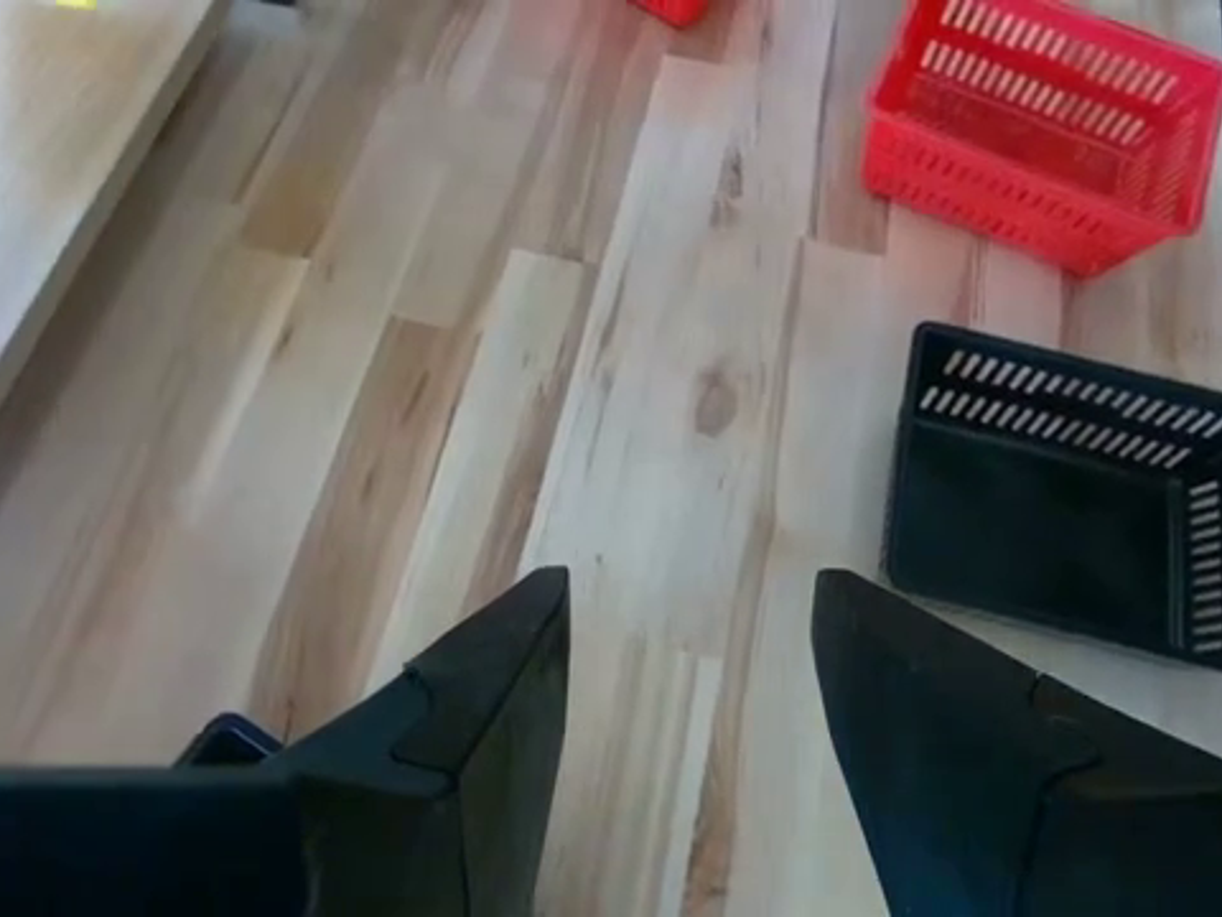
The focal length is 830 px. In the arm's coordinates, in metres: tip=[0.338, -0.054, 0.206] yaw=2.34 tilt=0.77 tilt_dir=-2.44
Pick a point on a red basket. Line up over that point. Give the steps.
Red basket: pixel (1047, 110)
Where the gripper would land: (624, 755)
Gap right in the picture ≈ 0.225 m
Gap up in the picture ≈ 0.325 m
Picture right, in the arm's axes = (cos(yaw), sin(yaw)) = (cos(2.34), sin(2.34)) = (-0.696, 0.718)
Picture up, in the arm's axes = (-sin(yaw), cos(yaw)) = (-0.718, -0.696)
Move = gap right × picture right + gap up × picture up = 0.225 × (-0.696, 0.718) + 0.325 × (-0.718, -0.696) = (-0.390, -0.065) m
Target = tip + move = (0.338, -0.054) + (-0.390, -0.065) = (-0.052, -0.119) m
Distance to move = √((-0.390)² + (-0.065)²) = 0.395 m
Lined up before the move (within 0.02 m)? 0.395 ≥ 0.02, so no
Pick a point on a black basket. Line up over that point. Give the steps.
Black basket: pixel (1098, 510)
Where the gripper would land: (624, 755)
Gap right in the picture ≈ 0.211 m
Gap up in the picture ≈ 0.102 m
Picture right, in the arm's axes = (cos(yaw), sin(yaw)) = (cos(2.34), sin(2.34)) = (-0.696, 0.718)
Picture up, in the arm's axes = (-sin(yaw), cos(yaw)) = (-0.718, -0.696)
Move = gap right × picture right + gap up × picture up = 0.211 × (-0.696, 0.718) + 0.102 × (-0.718, -0.696) = (-0.220, 0.081) m
Target = tip + move = (0.338, -0.054) + (-0.220, 0.081) = (0.118, 0.027) m
Distance to move = √((-0.220)² + 0.081²) = 0.234 m
Lined up before the move (within 0.02 m)? 0.234 ≥ 0.02, so no
